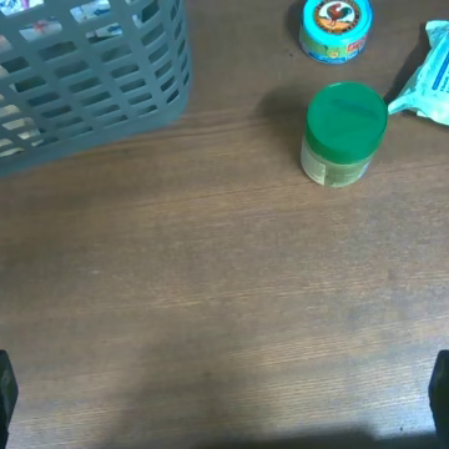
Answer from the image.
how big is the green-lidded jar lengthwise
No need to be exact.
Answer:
Around 4 inches, longest side.
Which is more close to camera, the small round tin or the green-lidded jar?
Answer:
Looks like the green-lidded jar.
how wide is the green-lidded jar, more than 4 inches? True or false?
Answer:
False
